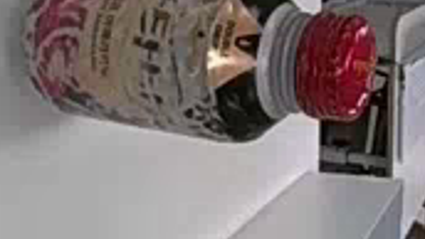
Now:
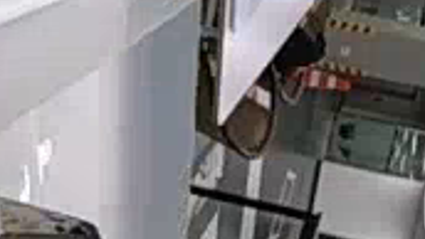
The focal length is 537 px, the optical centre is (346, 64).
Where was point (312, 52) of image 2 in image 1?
out of view
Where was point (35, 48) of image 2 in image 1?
out of view
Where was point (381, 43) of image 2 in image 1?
out of view
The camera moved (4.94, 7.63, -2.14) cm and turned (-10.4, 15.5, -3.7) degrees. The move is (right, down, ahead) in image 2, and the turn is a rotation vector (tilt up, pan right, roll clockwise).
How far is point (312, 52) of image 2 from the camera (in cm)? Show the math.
In image 1: out of view, so can't triangulate
Depth by eye: about 227.9 cm
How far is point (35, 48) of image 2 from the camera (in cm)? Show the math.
In image 1: out of view, so can't triangulate
Depth by eye: about 33.2 cm
